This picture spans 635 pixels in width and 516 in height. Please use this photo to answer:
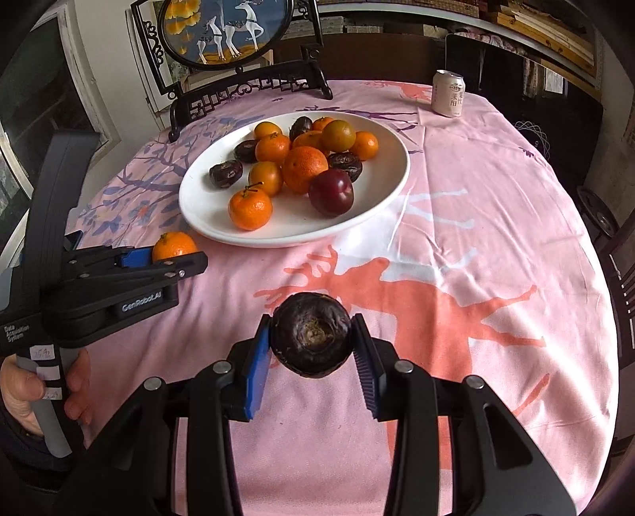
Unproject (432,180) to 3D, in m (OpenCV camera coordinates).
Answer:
(0.133, -0.088, 0.241)

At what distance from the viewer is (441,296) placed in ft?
0.536

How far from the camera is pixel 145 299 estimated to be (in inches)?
4.40

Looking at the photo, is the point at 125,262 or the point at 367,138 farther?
the point at 367,138

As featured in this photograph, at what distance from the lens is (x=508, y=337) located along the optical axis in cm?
13.1

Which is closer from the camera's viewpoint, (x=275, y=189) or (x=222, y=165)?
(x=275, y=189)

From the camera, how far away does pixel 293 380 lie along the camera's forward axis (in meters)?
0.146

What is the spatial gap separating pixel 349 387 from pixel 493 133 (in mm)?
457

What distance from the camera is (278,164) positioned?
0.268 metres

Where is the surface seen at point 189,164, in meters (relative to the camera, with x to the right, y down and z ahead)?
(-0.210, -0.160, 0.352)

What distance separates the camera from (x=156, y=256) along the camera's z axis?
17.3cm

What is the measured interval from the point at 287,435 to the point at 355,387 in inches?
2.13

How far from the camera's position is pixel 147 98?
0.962 metres

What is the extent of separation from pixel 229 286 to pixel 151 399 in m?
0.145

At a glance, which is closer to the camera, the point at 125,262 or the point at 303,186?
the point at 125,262

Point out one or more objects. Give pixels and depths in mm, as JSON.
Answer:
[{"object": "wrinkly dark-purple passionfruit", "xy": [312, 339], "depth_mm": 106}]

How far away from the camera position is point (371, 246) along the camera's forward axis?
0.662 feet

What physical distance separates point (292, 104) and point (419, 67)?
82.5 cm
